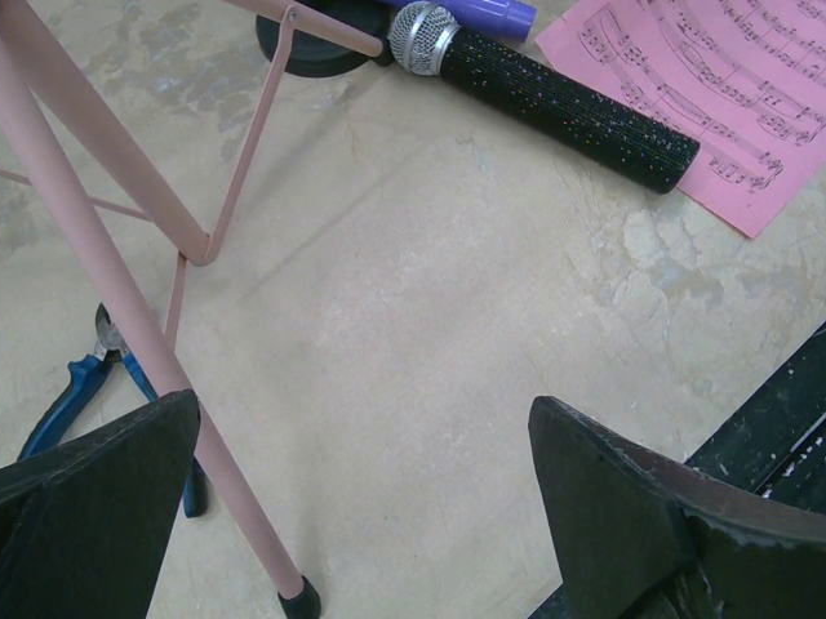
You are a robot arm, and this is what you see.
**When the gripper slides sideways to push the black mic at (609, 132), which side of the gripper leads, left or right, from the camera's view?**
right

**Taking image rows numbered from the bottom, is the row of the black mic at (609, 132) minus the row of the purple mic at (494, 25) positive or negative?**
negative

